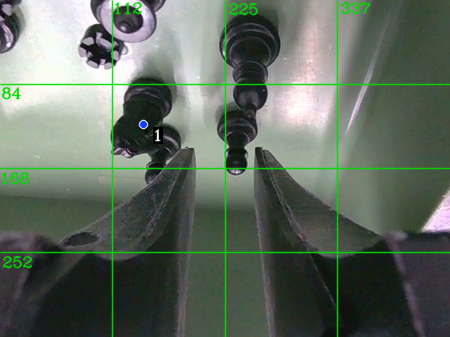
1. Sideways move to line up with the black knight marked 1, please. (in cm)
left by 2.7 cm
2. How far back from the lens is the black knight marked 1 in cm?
approximately 14.0 cm
